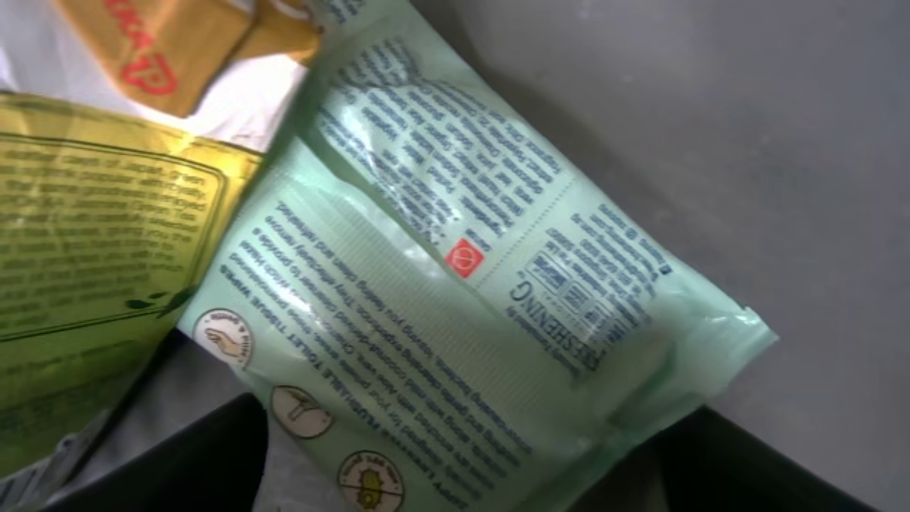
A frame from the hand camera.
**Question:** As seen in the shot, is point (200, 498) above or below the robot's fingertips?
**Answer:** below

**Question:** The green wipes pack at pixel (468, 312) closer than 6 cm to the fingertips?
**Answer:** yep

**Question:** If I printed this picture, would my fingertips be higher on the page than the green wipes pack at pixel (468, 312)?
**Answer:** nope

